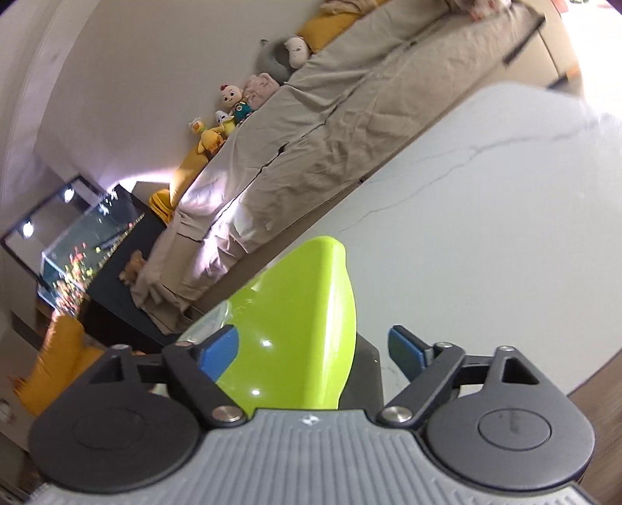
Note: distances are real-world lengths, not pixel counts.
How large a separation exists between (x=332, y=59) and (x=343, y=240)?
47.43 inches

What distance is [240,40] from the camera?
1.298 meters

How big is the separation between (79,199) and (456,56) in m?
2.640

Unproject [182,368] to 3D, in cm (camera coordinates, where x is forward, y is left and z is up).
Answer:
(7.6, 3.8, -3.1)

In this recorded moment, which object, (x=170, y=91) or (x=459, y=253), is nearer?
(x=459, y=253)

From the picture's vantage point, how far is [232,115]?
5.097ft

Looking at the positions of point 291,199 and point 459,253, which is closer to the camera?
point 459,253

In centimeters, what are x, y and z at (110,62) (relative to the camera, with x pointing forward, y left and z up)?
(123.4, 134.4, 134.4)

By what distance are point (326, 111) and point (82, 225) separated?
1648 mm

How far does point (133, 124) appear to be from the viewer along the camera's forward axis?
5.119ft

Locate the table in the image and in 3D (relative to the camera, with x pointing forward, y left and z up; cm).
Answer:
(486, 233), at (30.8, -21.5, 3.5)

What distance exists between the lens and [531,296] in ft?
0.725

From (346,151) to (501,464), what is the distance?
3.355 ft

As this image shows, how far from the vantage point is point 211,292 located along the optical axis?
4.439ft

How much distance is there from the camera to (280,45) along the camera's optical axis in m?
1.307

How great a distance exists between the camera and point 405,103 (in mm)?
843

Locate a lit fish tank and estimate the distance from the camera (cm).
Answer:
(78,256), 130.3 cm

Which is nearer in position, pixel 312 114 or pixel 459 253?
pixel 459 253

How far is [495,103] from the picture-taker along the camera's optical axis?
0.426 meters

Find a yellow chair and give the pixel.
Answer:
[51, 357]
